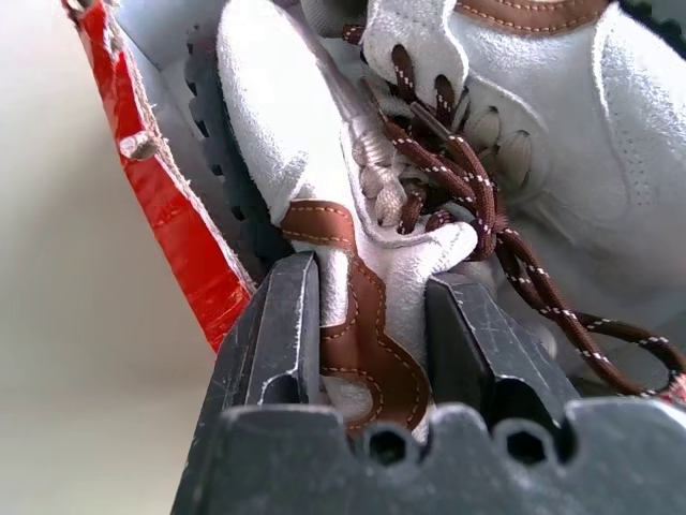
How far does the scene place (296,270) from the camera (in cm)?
8.7

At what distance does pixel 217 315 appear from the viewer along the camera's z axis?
0.093 metres

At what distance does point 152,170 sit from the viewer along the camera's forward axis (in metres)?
0.097

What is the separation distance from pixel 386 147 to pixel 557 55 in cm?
4.6

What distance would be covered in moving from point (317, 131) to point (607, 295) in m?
0.101

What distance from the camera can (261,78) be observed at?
105 mm

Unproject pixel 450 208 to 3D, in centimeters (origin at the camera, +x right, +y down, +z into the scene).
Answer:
(2.8, -1.2, 10.6)

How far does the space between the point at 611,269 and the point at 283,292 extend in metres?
0.101

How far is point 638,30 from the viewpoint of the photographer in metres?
0.092

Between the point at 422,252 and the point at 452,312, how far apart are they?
2.0 centimetres

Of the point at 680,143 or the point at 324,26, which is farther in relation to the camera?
the point at 324,26

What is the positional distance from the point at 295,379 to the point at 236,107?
0.070 meters

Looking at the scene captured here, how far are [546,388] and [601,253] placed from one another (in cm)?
7.9

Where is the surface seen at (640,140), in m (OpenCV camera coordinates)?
(0.069, -0.026, 0.095)

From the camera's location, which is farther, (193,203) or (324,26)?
(324,26)

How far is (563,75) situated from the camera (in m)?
0.101

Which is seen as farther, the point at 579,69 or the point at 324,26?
the point at 324,26

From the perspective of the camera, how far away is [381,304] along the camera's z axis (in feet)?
0.306

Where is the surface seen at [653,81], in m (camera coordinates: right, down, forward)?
(0.068, -0.038, 0.090)

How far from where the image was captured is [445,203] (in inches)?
4.24

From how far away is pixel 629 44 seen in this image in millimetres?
92
